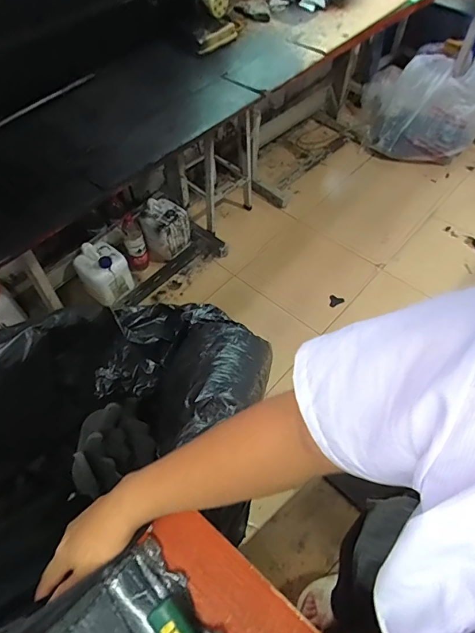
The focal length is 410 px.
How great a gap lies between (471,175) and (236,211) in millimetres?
1372

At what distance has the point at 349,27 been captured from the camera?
165.0 cm

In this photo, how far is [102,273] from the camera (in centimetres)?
167.7

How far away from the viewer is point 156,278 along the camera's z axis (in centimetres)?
192.0

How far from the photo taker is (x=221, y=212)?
6.878 ft

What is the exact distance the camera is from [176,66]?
1.449m

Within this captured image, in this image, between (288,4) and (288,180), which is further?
(288,180)

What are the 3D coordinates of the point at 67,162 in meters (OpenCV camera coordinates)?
(-0.536, -0.486, 1.299)

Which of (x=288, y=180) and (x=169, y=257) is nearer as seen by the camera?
(x=169, y=257)

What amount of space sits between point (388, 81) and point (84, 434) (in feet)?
8.484

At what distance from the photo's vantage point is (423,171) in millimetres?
2446

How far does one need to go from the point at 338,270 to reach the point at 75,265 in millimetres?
1185

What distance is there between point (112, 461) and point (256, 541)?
0.583 m

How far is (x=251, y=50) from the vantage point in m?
1.537

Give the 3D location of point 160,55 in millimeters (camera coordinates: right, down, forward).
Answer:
(-269, -908, 1438)

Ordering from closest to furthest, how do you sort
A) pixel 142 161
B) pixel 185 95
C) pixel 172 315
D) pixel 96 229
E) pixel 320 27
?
pixel 172 315 → pixel 142 161 → pixel 185 95 → pixel 320 27 → pixel 96 229

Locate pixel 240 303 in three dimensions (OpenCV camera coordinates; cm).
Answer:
(1.2, -6.2, 193.9)

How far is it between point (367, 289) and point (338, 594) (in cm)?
120.7

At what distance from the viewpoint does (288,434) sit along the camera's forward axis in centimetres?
40.7

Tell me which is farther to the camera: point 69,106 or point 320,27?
point 320,27

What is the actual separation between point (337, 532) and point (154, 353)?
755 millimetres

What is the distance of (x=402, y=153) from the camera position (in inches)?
96.16

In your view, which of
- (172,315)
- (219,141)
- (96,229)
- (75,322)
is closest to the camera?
(75,322)
